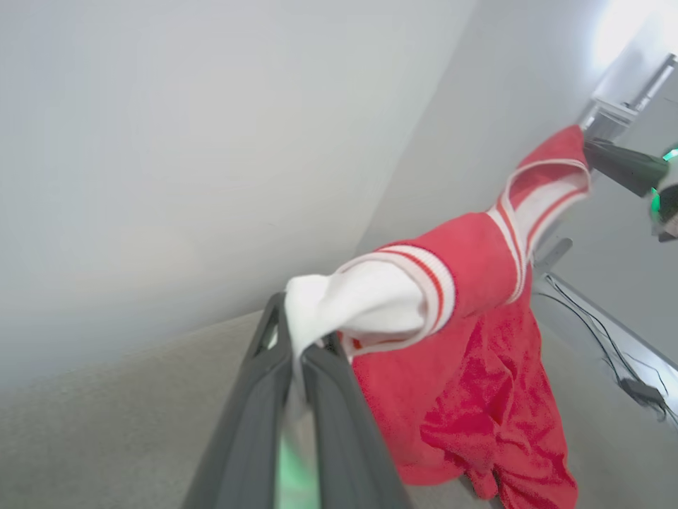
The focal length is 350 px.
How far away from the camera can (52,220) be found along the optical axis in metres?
0.251

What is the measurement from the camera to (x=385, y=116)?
44.3cm

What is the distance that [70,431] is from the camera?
232 mm

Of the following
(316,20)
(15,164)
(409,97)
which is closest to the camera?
(15,164)

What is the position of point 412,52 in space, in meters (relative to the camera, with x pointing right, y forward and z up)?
(0.086, 0.410, 0.238)

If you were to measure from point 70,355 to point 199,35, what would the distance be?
13.47 inches

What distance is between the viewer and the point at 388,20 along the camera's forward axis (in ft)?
1.175

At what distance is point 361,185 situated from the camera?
0.494 m

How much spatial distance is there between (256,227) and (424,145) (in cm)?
29.5

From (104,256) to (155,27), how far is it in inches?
7.94

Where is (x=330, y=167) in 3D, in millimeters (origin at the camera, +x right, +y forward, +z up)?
(-11, 431, 108)

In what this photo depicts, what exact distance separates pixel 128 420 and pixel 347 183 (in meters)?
0.361

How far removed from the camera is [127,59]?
22.3cm

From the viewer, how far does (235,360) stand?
33.5cm

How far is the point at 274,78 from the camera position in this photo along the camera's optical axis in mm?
309

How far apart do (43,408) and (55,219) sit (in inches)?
5.77

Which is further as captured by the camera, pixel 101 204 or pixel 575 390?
pixel 575 390

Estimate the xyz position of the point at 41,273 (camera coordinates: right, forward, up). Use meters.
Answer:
(-0.258, 0.270, -0.017)

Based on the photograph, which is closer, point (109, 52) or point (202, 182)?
point (109, 52)

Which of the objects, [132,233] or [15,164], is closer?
[15,164]

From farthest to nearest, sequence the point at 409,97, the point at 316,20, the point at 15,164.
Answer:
the point at 409,97, the point at 316,20, the point at 15,164

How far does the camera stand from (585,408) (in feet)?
1.682

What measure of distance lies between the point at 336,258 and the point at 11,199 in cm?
41.6
